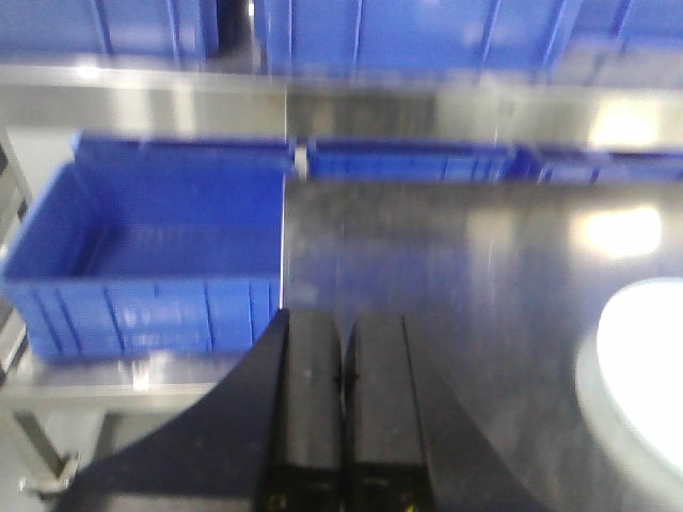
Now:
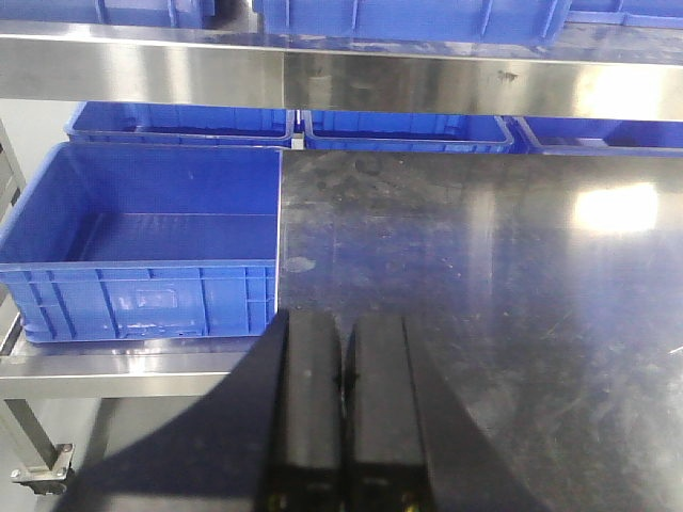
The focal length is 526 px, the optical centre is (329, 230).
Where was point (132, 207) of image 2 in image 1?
[137, 223]
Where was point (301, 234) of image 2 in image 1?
[304, 260]
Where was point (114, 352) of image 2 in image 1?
[120, 366]
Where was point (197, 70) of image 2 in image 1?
[201, 102]
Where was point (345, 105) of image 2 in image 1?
[347, 131]
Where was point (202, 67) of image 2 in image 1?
[206, 98]
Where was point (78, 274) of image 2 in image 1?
[84, 289]
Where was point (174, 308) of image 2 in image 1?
[179, 323]
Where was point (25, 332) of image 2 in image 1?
[31, 345]
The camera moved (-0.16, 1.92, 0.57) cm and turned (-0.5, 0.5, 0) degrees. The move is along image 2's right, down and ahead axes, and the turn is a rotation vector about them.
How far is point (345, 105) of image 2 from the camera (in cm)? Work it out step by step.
In image 1: (347, 131)
Lens distortion: small
Without the rotation = (347, 131) rotated by (0.5, -0.5, 0) degrees = (342, 126)
Parallax in y = 126 - 105 = 21 px
Pixels from centre = 126 - 230 = -104 px
Depth = (focal length × move down - pixels from centre × move ahead) / parallax = (526 × 1.92 - (-104) × 0.57) / 21 = (1009.92 - (-59.28)) / 21 = 1069.2 / 21 = 50.9 cm
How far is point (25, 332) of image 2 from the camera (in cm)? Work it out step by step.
In image 1: (31, 345)
Lens distortion: small
Without the rotation = (31, 345) rotated by (0.5, -0.5, 0) degrees = (25, 341)
Parallax in y = 341 - 332 = 9 px, too small to triangulate
Estimated depth ≈ 83.7 cm
